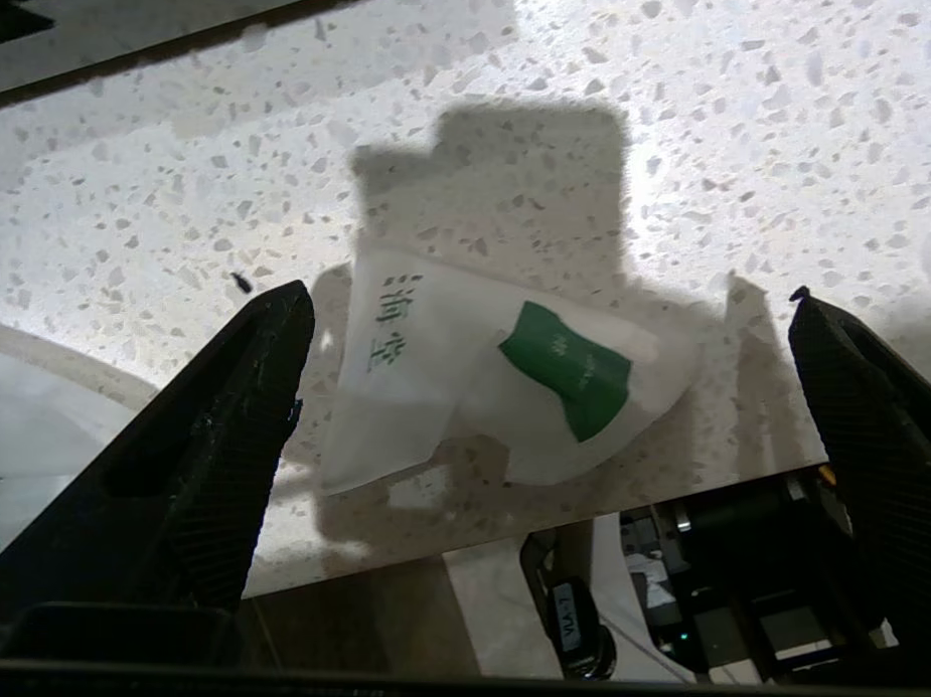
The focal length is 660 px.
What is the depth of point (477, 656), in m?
1.191
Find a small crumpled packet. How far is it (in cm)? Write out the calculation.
Location: (498, 374)
Endpoints: (342, 366), (656, 420)
Size in the image = sqrt((656 - 342)^2 + (420 - 366)^2) = 319 px
True size: about 6.7 cm
Depth = focal length * true size / size in the image = 660 * 6.7 / 319 = 13.9 cm
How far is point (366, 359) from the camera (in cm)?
13.5
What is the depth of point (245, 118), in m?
0.163
